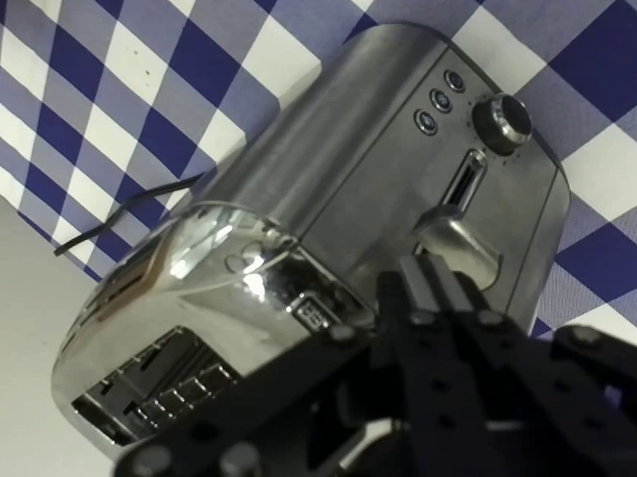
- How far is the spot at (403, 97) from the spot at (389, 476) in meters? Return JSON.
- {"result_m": 0.189}
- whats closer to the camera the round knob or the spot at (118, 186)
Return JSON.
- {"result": "round knob"}
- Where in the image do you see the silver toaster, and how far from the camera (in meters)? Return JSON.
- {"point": [354, 161], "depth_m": 0.213}
